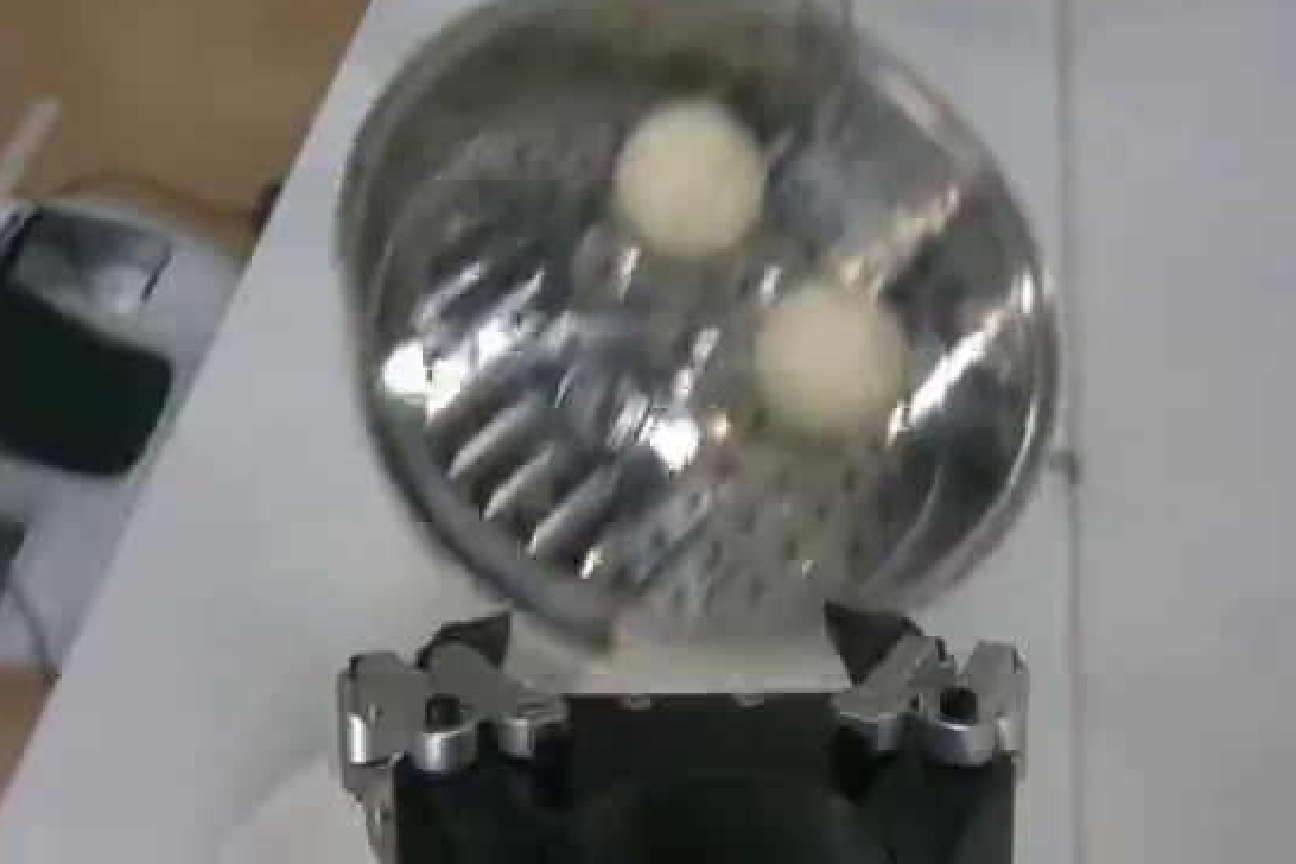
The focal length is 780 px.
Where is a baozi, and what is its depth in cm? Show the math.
Location: (689, 172)
Endpoints: (634, 129), (746, 228)
Size in the image = √((746 - 634)² + (228 - 129)²) = 149 px
Real size ≈ 7.0 cm
Distance from the camera = focal length × real size / size in the image = 780 × 7.0 / 149 = 36.6 cm
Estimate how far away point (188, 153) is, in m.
1.30
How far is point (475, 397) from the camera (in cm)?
33.7
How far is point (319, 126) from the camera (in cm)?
54.4
